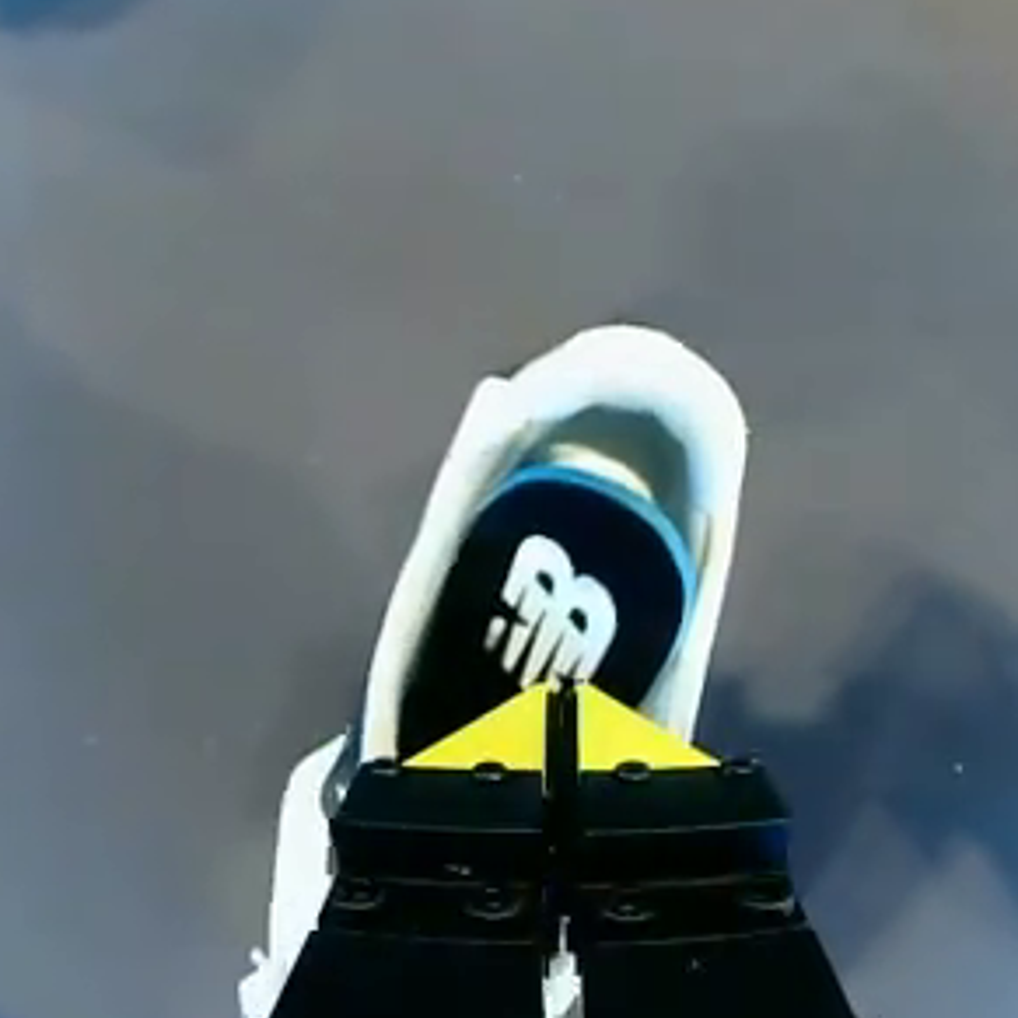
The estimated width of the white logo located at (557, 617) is 25 mm.
